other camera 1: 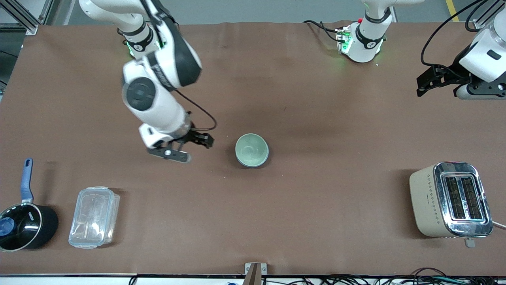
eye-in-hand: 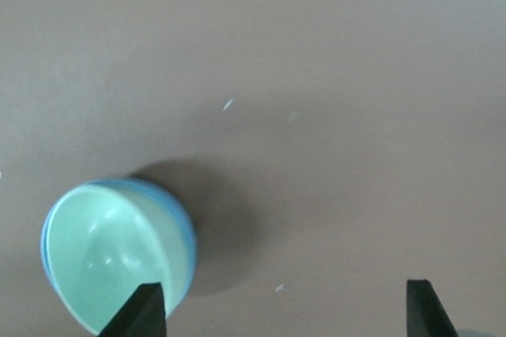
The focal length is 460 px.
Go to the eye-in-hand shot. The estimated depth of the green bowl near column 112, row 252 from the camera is forty-one centimetres.
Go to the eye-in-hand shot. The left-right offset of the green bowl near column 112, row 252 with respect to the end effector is seventeen centimetres left.
